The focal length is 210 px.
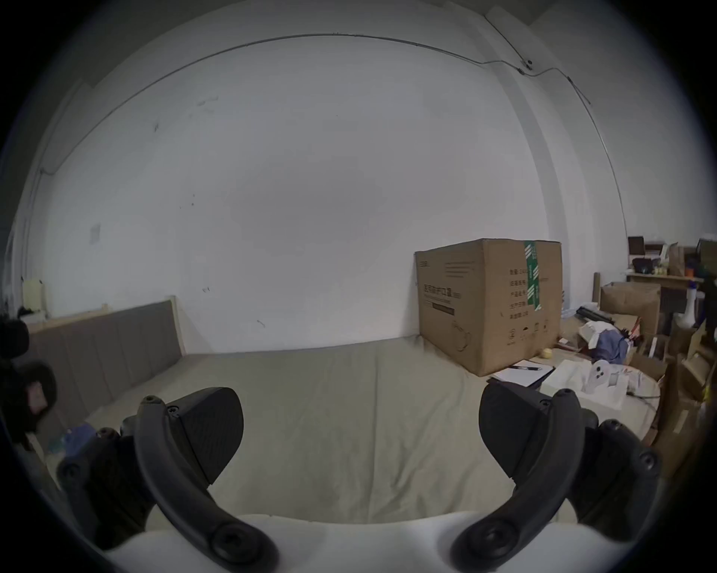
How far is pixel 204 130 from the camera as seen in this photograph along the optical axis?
38.02 inches

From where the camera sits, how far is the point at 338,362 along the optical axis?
36.46 inches

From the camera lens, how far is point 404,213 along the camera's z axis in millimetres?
1197

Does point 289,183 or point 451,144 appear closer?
point 289,183

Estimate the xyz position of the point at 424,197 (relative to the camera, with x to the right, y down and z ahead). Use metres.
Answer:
(0.412, -0.555, 1.203)

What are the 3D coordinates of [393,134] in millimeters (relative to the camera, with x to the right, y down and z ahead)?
(230, -998, 1148)

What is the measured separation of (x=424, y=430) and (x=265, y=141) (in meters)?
1.601

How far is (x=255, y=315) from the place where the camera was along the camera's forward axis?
111.7 cm

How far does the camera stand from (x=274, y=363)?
0.931 m

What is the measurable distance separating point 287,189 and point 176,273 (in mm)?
884

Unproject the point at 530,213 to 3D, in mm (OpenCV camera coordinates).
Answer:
(1404, -601, 1298)

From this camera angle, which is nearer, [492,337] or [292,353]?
[492,337]

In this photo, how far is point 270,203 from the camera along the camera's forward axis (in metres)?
1.090

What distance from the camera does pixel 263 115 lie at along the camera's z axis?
1.028 metres

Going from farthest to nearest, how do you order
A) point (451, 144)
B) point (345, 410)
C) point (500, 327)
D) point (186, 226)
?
point (451, 144)
point (186, 226)
point (500, 327)
point (345, 410)

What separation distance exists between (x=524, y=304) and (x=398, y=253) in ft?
2.422

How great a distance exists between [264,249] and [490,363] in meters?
1.212

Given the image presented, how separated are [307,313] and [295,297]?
11.5 centimetres

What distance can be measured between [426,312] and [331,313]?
53.2cm

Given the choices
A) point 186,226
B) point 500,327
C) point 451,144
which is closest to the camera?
point 500,327

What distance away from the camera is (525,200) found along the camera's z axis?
4.218 feet

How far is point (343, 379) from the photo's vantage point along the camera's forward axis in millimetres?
768

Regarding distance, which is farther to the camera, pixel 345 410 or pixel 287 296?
pixel 287 296
